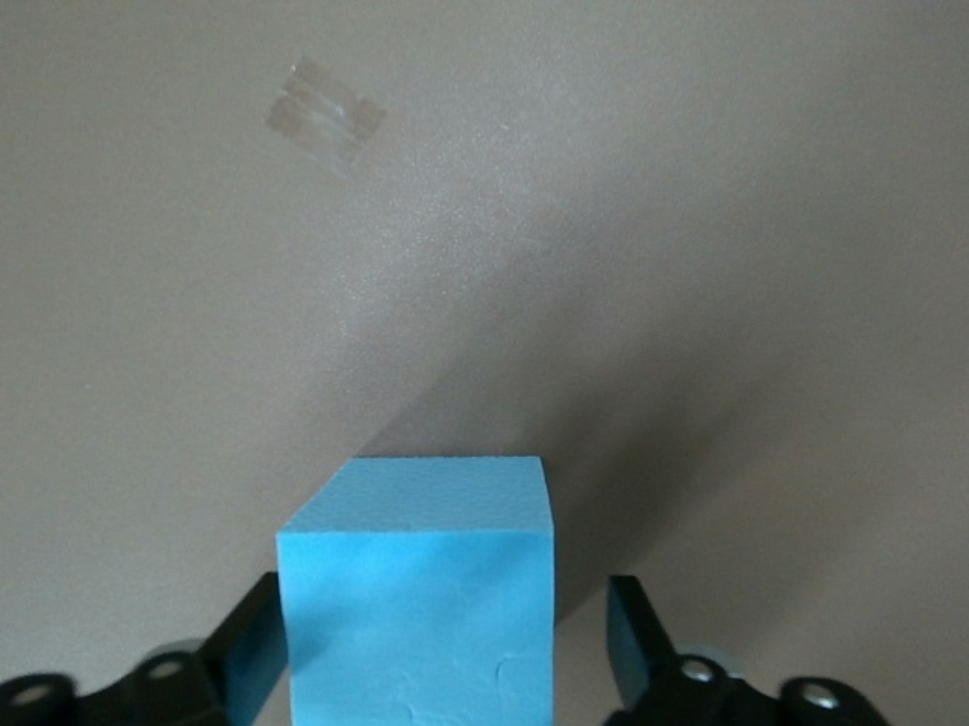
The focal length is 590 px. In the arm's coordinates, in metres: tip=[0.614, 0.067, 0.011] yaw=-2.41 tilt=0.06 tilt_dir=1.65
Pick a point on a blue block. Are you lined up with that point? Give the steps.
Blue block: at (418, 605)
Where the gripper would land: (452, 591)
Error right in the picture ≈ -0.003 m
Error up in the picture ≈ 0.018 m (measured parallel to the ground, though from here the point appears below the landing spot)
Picture right, in the arm's axes = (cos(yaw), sin(yaw)) = (cos(-2.41), sin(-2.41)) = (-0.744, -0.668)
Picture up, in the arm's axes = (-sin(yaw), cos(yaw)) = (0.668, -0.744)
Move = error right · picture right + error up · picture up = -0.003 · (-0.744, -0.668) + 0.018 · (0.668, -0.744) = (0.014, -0.011) m
Goal = tip + move = (0.614, 0.067) + (0.014, -0.011) = (0.628, 0.056) m
Length of the move = √(0.014² + (-0.011)²) = 0.018 m
Lined up (within 0.02 m)? 0.018 < 0.02, so yes
